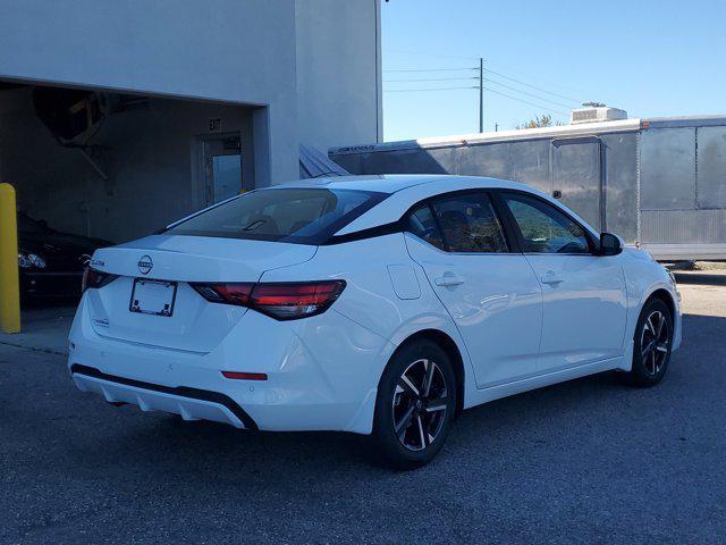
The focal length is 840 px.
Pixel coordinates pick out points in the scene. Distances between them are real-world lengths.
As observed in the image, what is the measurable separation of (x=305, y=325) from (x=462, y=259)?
1.27 m

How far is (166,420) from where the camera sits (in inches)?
215

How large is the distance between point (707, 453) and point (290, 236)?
2.73 meters

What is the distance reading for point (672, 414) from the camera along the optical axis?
18.7ft

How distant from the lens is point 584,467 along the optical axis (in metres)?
4.62

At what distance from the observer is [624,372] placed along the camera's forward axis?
20.9ft

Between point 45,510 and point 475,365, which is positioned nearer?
point 45,510

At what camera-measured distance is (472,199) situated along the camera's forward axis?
206 inches

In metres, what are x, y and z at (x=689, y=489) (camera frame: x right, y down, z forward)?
(1.67, 1.11, 4.29)

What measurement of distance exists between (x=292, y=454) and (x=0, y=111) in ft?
44.6

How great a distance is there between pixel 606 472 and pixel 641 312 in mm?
2093

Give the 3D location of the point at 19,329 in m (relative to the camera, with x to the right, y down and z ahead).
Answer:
(-3.63, 0.61, 8.85)

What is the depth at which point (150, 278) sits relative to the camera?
423 cm

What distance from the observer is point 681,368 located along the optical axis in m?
7.23

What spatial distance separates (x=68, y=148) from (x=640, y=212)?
9728 mm

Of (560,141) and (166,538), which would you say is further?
(560,141)

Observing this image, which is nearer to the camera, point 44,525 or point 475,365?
point 44,525

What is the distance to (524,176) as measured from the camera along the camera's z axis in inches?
567

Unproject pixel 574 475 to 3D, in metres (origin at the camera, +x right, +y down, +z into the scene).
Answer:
(1.14, 1.09, 4.50)

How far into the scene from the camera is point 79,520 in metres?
3.87

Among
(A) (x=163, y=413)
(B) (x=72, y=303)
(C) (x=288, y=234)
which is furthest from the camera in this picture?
(B) (x=72, y=303)

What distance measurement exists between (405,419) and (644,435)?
1.75m

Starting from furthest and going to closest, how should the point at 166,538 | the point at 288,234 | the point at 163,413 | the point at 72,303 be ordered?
the point at 72,303, the point at 163,413, the point at 288,234, the point at 166,538
